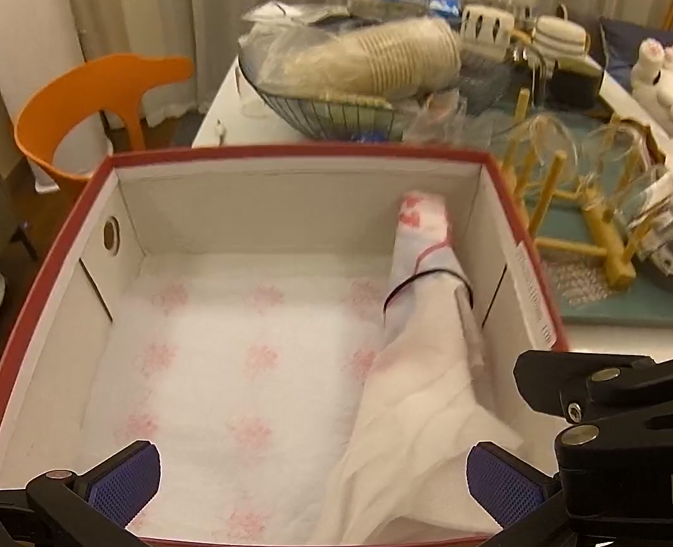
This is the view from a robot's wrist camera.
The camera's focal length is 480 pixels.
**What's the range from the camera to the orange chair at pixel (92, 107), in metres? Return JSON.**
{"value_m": 0.816}

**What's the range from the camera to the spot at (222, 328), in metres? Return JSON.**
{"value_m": 0.308}

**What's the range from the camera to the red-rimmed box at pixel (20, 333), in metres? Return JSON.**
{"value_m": 0.214}

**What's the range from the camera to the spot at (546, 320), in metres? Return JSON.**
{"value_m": 0.221}

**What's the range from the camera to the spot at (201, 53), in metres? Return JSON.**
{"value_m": 1.891}

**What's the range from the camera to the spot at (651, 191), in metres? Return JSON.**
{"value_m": 0.307}

